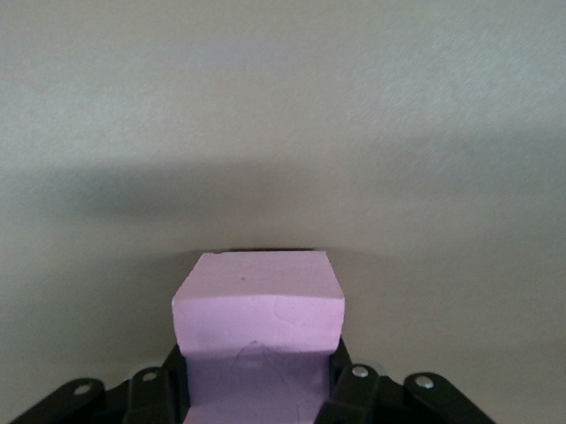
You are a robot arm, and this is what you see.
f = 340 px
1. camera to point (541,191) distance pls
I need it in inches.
6.8
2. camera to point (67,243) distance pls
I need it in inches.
7.8
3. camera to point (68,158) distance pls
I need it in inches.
7.3
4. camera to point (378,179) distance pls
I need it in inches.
7.0
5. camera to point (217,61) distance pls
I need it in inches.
6.7
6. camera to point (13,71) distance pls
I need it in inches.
7.0
